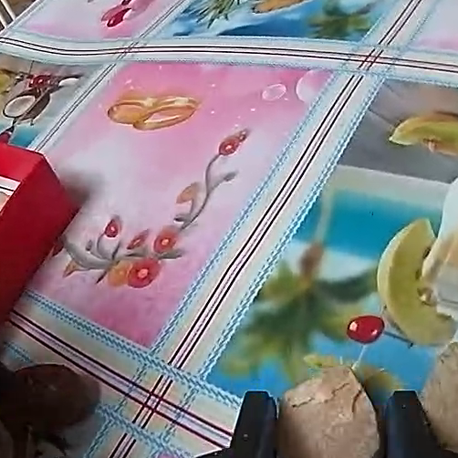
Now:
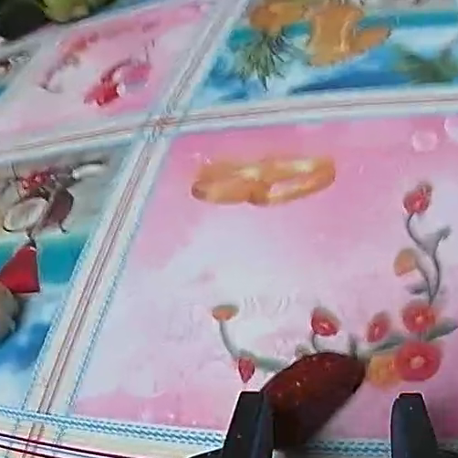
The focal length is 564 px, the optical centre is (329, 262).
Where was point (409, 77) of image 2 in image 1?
out of view
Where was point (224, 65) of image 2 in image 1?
out of view
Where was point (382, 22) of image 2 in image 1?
out of view
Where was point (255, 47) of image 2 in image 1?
out of view
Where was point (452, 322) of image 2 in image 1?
out of view
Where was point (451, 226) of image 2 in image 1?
out of view
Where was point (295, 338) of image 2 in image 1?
out of view
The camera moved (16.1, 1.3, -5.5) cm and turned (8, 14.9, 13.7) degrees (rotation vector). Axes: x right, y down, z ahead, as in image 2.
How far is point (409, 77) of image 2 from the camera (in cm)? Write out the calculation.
Match in image 1: out of view, so can't triangulate
Depth: about 22.9 cm
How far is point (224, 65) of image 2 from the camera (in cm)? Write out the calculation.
Match in image 1: out of view, so can't triangulate
Depth: about 26.4 cm
